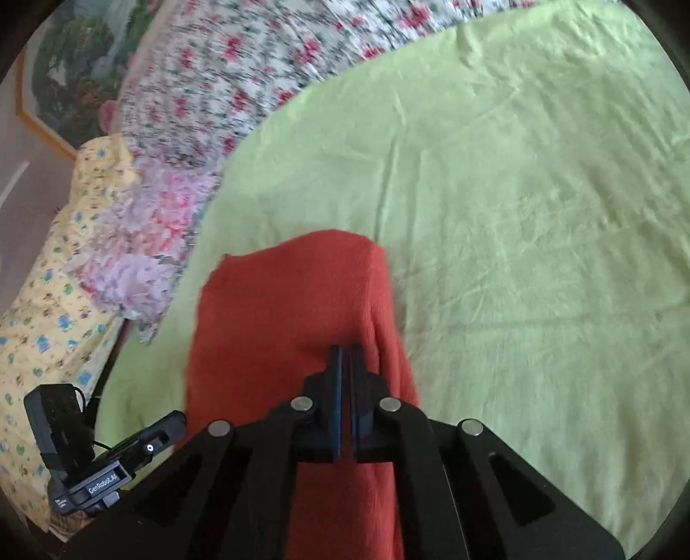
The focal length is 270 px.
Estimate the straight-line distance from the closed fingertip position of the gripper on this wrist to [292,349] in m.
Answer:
0.034

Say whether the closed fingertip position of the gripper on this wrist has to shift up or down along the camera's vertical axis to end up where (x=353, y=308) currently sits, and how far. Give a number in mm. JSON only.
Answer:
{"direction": "up", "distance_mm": 25}

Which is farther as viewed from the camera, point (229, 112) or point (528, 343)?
point (229, 112)

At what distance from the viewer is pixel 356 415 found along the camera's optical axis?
0.248ft

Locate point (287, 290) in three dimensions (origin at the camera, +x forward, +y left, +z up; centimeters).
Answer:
(16.6, 3.4, -0.3)

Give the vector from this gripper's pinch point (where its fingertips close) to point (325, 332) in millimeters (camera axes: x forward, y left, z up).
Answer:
(12, 10, 12)

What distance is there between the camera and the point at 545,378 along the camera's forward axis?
0.095m

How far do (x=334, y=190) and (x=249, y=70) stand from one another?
0.308 meters

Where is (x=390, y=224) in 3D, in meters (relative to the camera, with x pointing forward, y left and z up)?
(0.195, -0.036, 0.047)

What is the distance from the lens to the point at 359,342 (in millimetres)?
128

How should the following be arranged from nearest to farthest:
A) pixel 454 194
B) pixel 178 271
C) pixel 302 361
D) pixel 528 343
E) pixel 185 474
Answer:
pixel 185 474
pixel 528 343
pixel 302 361
pixel 454 194
pixel 178 271

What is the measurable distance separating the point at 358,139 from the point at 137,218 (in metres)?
0.473

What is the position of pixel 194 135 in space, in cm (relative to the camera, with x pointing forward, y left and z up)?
(43.6, 31.2, 32.2)

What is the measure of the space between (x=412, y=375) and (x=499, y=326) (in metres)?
0.053

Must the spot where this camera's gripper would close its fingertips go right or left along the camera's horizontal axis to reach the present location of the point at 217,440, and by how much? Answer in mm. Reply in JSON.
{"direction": "left", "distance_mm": 37}

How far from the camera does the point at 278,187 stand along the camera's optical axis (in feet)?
1.101

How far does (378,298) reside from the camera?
0.454 ft

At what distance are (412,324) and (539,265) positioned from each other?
3.30 inches

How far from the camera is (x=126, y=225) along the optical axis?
1.370 feet

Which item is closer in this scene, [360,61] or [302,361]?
[302,361]

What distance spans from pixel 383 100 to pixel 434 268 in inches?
9.38

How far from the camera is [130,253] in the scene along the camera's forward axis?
0.407 meters

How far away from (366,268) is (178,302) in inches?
15.86

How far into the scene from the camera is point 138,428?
32.1 centimetres

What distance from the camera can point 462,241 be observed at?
0.155 m

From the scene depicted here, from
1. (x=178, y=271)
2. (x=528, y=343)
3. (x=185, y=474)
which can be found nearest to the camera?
(x=185, y=474)

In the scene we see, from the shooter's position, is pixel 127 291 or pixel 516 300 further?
pixel 127 291
